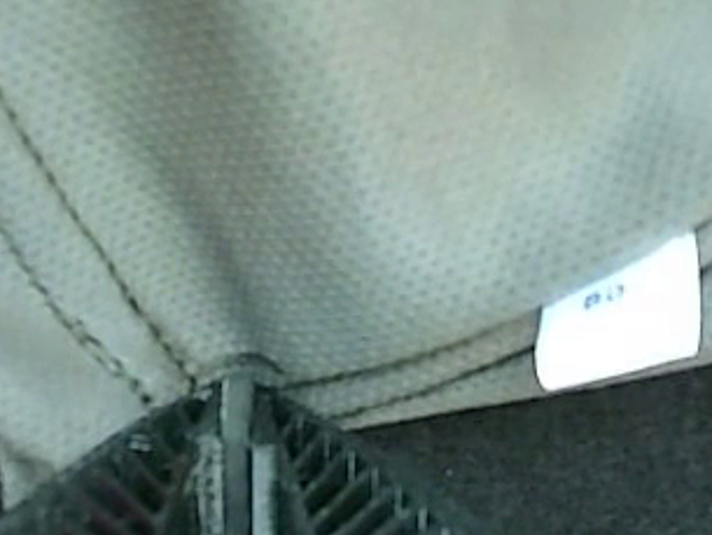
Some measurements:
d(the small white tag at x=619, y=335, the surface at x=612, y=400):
13 mm.
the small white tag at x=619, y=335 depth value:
155 mm.
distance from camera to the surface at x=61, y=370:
146 mm.
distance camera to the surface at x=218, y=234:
148 mm.
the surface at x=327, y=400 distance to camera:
155 mm.
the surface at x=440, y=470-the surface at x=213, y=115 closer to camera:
The surface at x=213, y=115.
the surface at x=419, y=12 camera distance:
144 mm.
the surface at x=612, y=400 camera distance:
162 mm.
